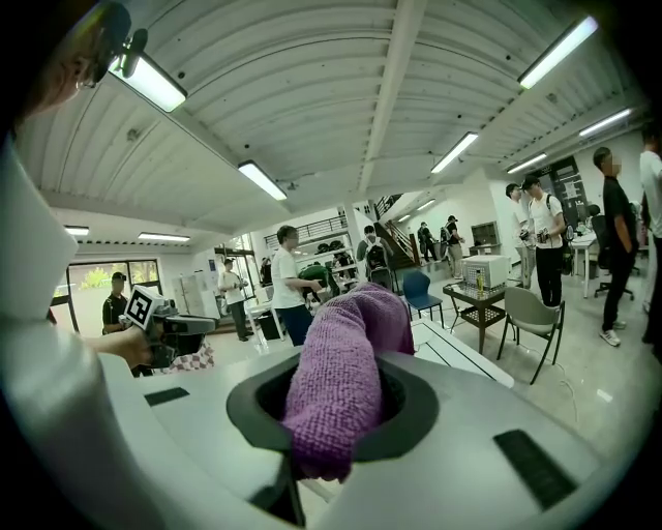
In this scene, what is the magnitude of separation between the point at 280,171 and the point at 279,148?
1.941 ft

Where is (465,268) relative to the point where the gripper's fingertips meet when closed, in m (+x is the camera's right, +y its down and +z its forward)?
(1.517, -0.056, 1.334)

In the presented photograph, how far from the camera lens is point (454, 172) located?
350.8cm

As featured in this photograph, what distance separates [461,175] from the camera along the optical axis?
3648mm

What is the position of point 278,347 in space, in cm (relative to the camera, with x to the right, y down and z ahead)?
(-101.3, 151.0, 275.0)

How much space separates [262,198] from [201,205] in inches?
52.34

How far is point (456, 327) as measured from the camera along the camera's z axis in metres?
1.82

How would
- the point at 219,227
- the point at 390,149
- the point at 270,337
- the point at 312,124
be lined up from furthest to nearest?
the point at 219,227
the point at 270,337
the point at 390,149
the point at 312,124

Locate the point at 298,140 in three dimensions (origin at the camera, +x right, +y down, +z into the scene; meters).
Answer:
(-0.474, -1.850, 1.855)

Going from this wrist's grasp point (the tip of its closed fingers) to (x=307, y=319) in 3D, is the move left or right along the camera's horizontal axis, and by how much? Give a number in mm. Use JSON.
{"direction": "left", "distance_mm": 258}

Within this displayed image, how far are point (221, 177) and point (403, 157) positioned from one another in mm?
3487

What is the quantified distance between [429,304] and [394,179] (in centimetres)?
351.9

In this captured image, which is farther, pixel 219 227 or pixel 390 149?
pixel 219 227

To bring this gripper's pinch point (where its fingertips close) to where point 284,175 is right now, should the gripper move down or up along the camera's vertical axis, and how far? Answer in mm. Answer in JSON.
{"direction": "up", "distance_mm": 1834}

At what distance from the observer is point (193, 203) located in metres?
2.38

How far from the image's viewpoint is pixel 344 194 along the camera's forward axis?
162.53 inches

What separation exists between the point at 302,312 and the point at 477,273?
189.7 centimetres

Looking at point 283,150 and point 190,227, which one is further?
point 190,227

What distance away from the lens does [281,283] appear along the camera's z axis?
161.9 cm

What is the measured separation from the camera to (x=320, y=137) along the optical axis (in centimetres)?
189.6

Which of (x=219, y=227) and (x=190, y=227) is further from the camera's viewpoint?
(x=219, y=227)

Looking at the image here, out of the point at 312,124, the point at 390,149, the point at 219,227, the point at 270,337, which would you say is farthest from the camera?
the point at 219,227

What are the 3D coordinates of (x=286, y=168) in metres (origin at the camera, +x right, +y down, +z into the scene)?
(-0.811, -1.799, 2.459)

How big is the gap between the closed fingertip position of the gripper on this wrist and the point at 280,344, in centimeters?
326.4

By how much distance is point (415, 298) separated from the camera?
2.17 m

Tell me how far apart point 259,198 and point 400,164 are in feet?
10.86

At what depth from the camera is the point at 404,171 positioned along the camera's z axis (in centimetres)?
338.2
